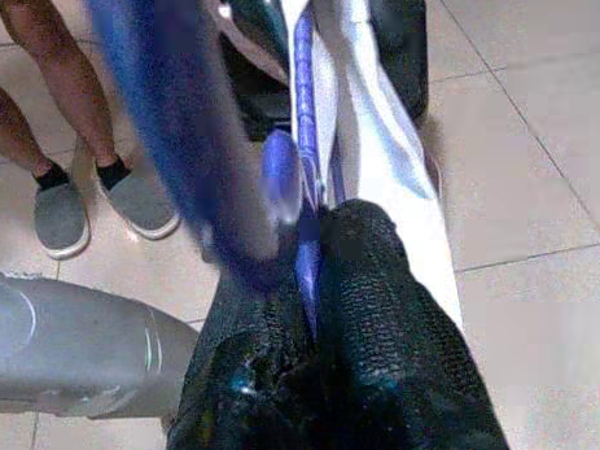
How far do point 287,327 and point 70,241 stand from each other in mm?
1171

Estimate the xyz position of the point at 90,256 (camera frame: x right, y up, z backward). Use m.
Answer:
(-0.462, -0.068, -1.139)

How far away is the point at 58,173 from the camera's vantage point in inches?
46.76

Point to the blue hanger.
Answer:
(167,81)

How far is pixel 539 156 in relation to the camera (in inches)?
44.72

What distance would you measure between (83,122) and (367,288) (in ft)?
3.59

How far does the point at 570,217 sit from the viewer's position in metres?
1.04

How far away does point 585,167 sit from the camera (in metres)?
1.11

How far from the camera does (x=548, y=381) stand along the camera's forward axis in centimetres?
89.0

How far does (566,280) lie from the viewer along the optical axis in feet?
3.19

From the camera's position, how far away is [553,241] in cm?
101.6

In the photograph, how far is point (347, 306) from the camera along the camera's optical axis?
66 mm

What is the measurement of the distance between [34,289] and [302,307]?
322 millimetres

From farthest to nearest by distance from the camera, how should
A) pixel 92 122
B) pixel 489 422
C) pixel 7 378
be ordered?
1. pixel 92 122
2. pixel 7 378
3. pixel 489 422

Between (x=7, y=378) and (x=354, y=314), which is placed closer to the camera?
(x=354, y=314)

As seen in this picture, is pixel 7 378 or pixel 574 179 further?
pixel 574 179

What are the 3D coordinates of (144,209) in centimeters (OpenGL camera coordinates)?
(-34.0, 3.5, -113.2)
